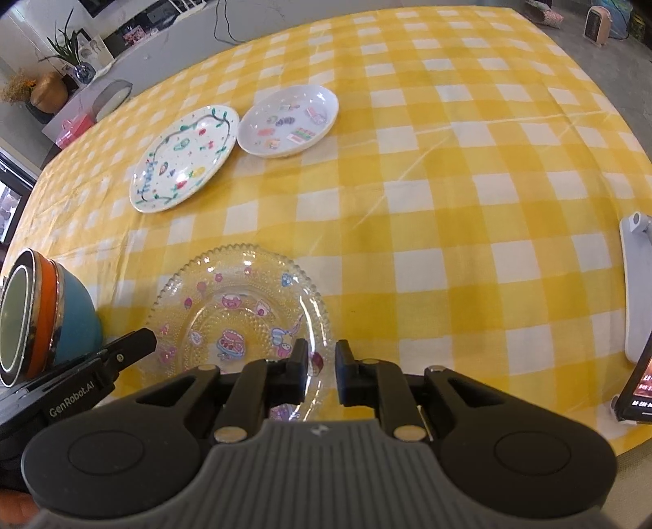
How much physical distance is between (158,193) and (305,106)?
17.3cm

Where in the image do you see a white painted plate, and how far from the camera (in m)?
(186, 159), 0.285 m

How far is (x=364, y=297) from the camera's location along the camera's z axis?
186 mm

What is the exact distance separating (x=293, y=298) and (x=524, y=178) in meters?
0.19

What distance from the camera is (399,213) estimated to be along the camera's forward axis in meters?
0.20

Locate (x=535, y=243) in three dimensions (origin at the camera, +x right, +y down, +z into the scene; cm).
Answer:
(14.1, -2.0, 16.5)

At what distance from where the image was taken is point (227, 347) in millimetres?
175

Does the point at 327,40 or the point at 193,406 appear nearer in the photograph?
the point at 193,406

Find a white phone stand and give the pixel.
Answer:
[636,285]

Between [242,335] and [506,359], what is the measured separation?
0.16m

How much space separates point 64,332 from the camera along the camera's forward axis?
0.574ft

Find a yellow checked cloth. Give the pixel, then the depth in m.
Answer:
[469, 195], 0.190 m

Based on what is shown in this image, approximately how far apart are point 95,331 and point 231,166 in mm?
201

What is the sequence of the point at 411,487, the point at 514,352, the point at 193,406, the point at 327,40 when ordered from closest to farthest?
the point at 411,487
the point at 193,406
the point at 514,352
the point at 327,40

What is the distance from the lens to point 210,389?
77mm

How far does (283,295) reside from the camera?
17.3cm

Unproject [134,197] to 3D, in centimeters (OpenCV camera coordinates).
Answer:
(-20.4, -8.4, 28.1)

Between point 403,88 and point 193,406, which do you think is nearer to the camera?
point 193,406

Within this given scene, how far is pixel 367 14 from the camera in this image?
0.34m

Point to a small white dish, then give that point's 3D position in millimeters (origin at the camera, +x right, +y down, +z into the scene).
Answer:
(289, 120), at (-30, -145, 262)

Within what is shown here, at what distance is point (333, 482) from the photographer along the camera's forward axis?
0.140ft
